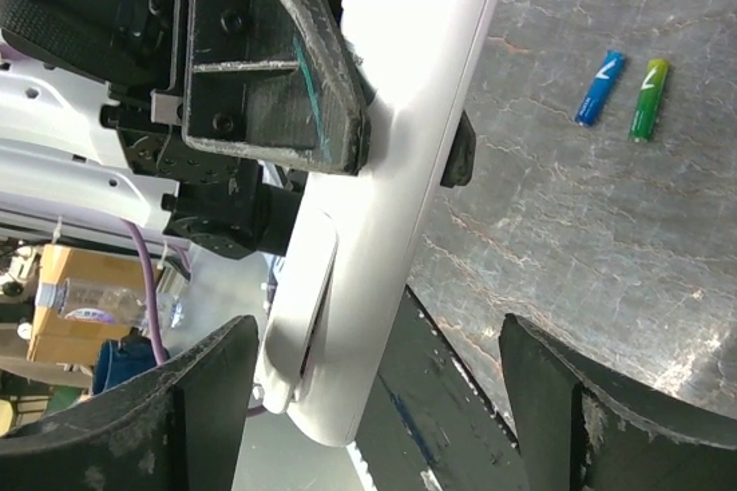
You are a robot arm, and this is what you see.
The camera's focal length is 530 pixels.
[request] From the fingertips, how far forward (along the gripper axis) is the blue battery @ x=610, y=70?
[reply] Measured along the approach axis, the fingertips are short of the blue battery @ x=610, y=70 by 18.5 cm.
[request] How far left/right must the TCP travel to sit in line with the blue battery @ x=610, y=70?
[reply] Centering the tool tip on the blue battery @ x=610, y=70 calls for a sideways translation of 13.2 cm right.
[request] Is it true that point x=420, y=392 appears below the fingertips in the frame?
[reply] Yes.
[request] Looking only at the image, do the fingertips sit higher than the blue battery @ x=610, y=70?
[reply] No.
